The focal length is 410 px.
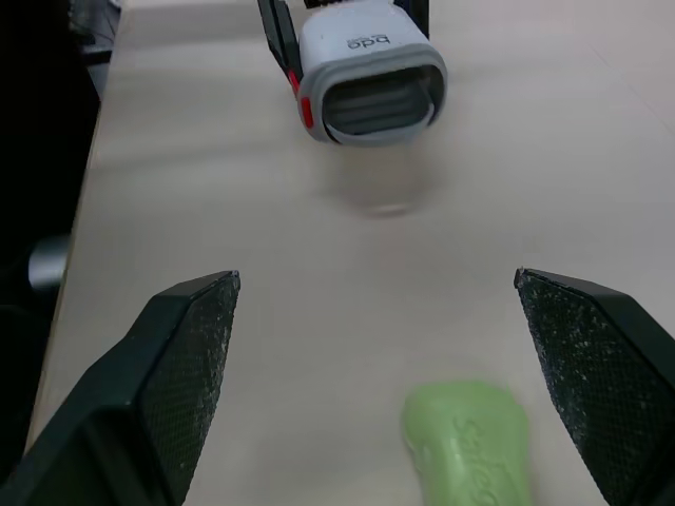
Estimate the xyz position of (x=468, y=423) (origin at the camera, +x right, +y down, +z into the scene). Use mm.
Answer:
(49, 64, 154)

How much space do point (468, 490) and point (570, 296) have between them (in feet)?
0.30

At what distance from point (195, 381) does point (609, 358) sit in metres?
0.07

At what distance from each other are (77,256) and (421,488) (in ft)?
0.72

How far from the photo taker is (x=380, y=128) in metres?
0.21

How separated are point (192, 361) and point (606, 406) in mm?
71

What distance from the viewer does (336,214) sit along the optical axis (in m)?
0.25

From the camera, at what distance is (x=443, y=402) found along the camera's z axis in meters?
0.17

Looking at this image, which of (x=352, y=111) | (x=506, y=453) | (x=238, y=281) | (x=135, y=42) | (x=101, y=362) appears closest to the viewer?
(x=101, y=362)

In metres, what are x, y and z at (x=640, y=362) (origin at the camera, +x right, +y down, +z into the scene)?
(0.045, 0.016, 0.061)

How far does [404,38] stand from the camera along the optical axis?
7.79 inches

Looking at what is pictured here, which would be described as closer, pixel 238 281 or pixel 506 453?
pixel 238 281

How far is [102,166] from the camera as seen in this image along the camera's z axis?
28.5cm

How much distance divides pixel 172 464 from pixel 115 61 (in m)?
0.42

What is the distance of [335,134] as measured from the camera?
208 millimetres

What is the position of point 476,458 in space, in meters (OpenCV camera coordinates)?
(0.048, 0.072, 0.145)

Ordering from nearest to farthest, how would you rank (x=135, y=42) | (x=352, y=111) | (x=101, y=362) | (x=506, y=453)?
(x=101, y=362), (x=506, y=453), (x=352, y=111), (x=135, y=42)

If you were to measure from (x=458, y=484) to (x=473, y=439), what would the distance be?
0.02 metres

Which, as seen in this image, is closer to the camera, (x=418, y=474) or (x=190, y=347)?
(x=190, y=347)

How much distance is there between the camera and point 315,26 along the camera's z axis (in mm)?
221

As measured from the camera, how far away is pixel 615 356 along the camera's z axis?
0.07m

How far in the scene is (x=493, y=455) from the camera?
14.6 centimetres

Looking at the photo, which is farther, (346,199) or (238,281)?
(346,199)
